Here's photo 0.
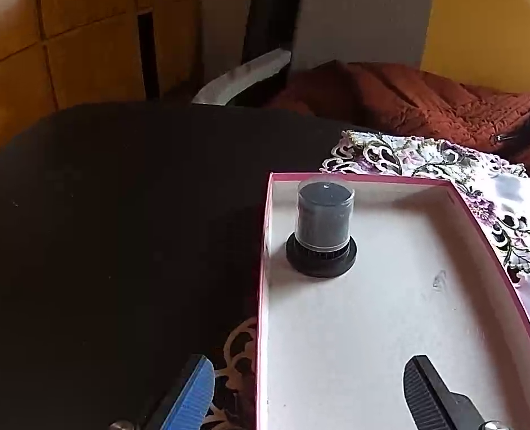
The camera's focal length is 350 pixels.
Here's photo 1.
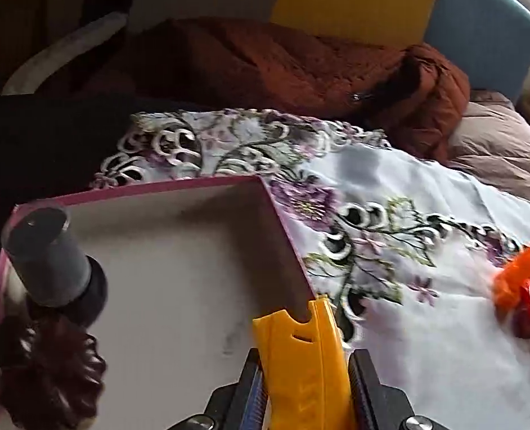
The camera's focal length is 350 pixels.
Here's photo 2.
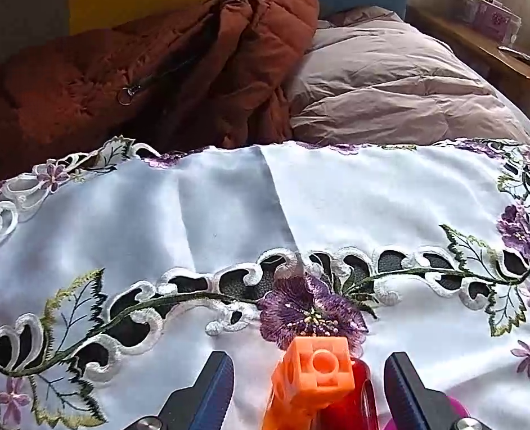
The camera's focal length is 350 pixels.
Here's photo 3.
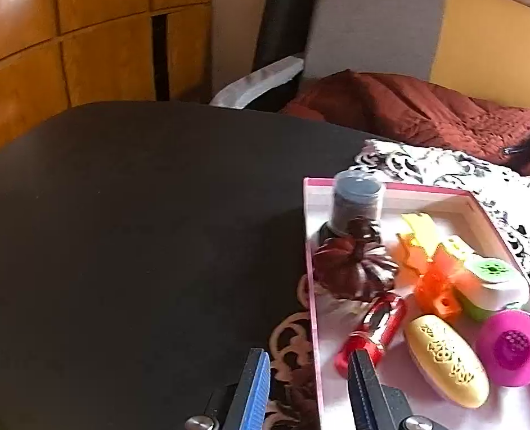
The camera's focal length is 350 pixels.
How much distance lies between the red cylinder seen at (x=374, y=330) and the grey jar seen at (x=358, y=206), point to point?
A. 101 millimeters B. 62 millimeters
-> A
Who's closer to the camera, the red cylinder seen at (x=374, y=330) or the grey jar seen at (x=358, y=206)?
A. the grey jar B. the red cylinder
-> B
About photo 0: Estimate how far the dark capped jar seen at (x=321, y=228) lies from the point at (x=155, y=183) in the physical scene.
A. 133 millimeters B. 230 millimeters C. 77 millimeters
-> B
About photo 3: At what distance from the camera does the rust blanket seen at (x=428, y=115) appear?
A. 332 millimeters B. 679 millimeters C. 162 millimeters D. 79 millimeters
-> B
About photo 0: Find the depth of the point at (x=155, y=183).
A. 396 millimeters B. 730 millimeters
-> A
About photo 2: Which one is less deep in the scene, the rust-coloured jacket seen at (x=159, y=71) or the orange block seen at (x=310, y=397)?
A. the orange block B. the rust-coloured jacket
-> A
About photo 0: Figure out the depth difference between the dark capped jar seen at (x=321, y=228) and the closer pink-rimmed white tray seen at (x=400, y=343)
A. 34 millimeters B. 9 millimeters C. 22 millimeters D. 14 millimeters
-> A
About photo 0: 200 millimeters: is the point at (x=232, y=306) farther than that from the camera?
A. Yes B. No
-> A
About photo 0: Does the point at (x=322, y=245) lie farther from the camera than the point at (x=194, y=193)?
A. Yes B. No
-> B
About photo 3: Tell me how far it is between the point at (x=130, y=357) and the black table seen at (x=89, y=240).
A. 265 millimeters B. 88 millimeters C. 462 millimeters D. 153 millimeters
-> D
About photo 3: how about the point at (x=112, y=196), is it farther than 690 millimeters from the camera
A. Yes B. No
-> B
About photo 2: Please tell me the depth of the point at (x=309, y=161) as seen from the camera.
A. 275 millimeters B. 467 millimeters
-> A
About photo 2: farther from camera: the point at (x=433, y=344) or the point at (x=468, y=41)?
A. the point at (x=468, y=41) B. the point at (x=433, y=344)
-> A
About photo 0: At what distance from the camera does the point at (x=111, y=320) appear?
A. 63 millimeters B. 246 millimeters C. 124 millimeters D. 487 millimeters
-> B
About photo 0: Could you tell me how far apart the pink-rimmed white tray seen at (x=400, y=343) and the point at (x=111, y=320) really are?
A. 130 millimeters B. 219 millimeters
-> B
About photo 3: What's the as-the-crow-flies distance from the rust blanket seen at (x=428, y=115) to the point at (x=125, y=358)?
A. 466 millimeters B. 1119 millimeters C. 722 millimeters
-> C
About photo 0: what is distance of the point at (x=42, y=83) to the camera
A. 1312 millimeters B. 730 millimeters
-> B
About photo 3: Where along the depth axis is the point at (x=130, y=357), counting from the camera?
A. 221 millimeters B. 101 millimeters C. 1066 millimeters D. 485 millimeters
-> A
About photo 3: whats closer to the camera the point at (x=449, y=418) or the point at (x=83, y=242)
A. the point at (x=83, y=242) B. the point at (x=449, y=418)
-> B
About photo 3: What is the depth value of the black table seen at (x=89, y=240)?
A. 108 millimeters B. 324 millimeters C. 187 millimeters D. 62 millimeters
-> B
